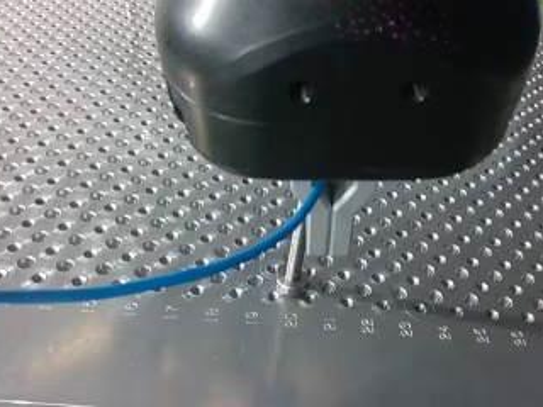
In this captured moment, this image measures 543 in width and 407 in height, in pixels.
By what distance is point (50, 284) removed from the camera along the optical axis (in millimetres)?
265

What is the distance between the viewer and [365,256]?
302mm

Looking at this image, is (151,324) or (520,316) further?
(520,316)

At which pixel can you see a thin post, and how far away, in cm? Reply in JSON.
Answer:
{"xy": [294, 255], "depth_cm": 26.2}

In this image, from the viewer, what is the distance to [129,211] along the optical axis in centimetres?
31.4

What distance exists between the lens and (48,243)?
28.7 cm

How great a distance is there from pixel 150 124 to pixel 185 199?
0.302 ft

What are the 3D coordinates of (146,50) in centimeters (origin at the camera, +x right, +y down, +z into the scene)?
(-11.6, -14.3, 49.2)

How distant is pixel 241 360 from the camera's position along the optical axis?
240 millimetres

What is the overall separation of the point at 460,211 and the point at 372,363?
0.482 ft

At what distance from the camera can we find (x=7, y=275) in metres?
0.268

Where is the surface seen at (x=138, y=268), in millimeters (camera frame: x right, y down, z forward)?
(-72, 35, 279)

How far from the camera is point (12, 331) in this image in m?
0.242

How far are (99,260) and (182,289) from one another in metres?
0.049

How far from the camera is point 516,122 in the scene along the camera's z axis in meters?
0.452

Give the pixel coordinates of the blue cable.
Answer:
[136,289]

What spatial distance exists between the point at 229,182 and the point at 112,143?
91mm

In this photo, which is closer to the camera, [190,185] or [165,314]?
[165,314]

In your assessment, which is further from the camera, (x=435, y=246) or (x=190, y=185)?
(x=190, y=185)
